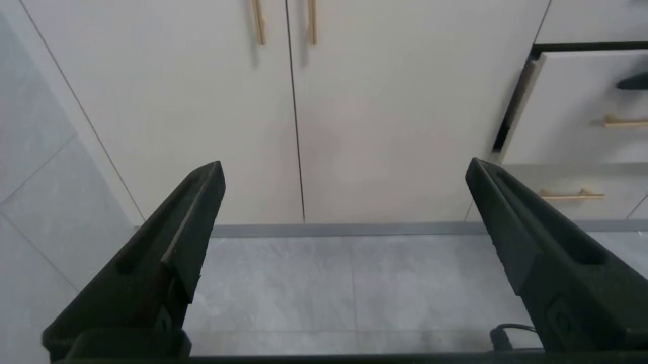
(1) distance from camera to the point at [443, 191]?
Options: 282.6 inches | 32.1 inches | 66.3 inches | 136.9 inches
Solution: 32.1 inches
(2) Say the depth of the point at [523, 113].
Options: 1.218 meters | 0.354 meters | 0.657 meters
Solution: 0.657 meters
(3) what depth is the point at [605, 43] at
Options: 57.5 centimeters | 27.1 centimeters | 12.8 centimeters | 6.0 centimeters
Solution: 57.5 centimeters
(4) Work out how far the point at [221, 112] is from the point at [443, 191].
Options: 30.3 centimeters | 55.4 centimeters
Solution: 55.4 centimeters
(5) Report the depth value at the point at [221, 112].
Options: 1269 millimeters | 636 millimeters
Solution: 636 millimeters
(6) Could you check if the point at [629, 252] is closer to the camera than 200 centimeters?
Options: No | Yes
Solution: Yes
